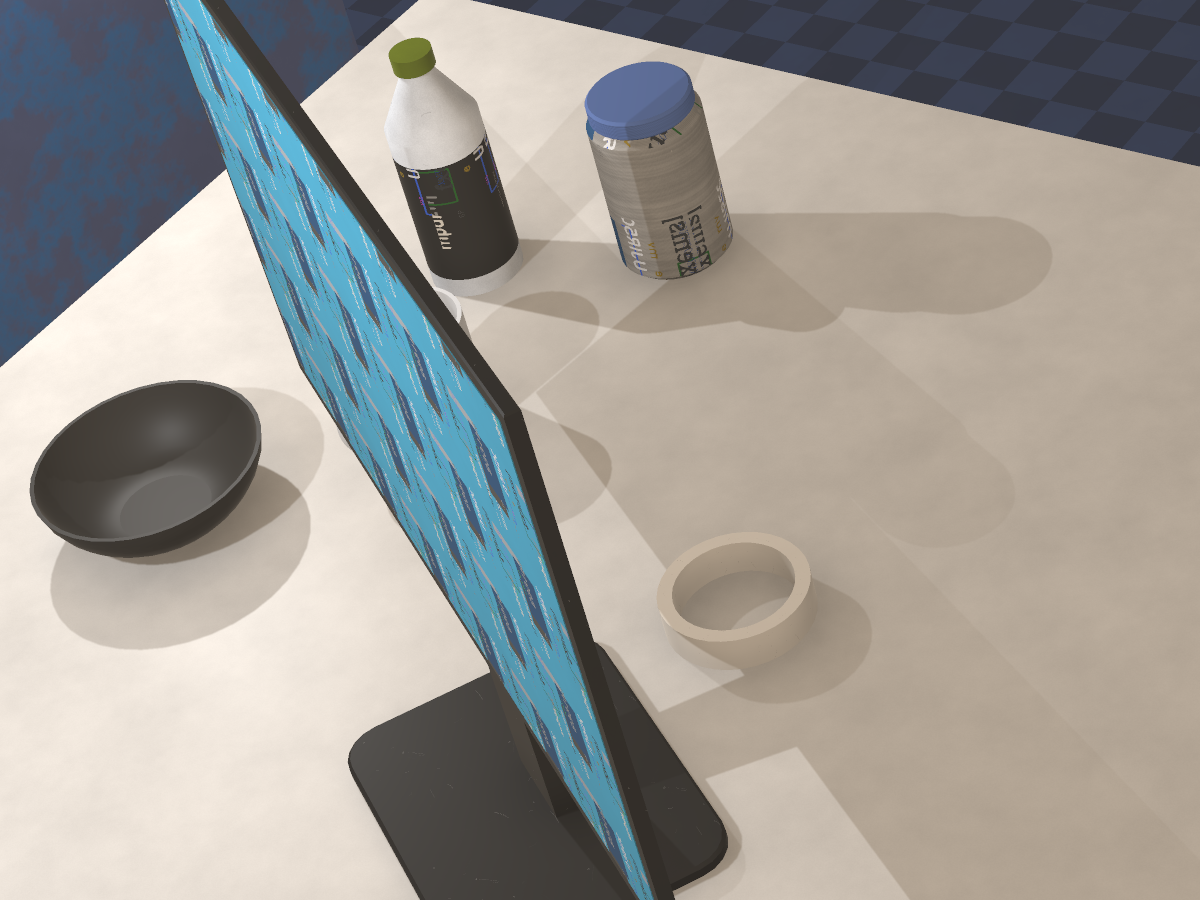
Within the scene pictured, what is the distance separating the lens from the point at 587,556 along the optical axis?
6.436 feet

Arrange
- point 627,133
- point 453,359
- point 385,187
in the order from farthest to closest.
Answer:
point 385,187 > point 627,133 > point 453,359

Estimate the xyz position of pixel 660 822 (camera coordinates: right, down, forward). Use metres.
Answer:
(0.034, 0.211, 1.761)

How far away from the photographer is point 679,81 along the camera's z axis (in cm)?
209.8

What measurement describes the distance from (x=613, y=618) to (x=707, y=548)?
0.073m

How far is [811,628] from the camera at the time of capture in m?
1.867

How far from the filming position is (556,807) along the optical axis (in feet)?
5.831

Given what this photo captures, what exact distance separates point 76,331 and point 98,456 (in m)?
0.187

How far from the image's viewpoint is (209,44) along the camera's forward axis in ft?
5.402

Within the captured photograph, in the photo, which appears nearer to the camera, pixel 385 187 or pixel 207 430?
pixel 207 430

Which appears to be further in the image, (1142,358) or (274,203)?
(1142,358)

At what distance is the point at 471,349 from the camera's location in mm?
1313

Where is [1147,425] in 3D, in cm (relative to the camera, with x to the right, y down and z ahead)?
(34.2, -1.5, 193.7)

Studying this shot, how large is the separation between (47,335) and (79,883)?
1.844 feet

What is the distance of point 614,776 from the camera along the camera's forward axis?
56.05 inches

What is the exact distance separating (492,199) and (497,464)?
841 millimetres

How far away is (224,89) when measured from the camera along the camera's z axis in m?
1.670

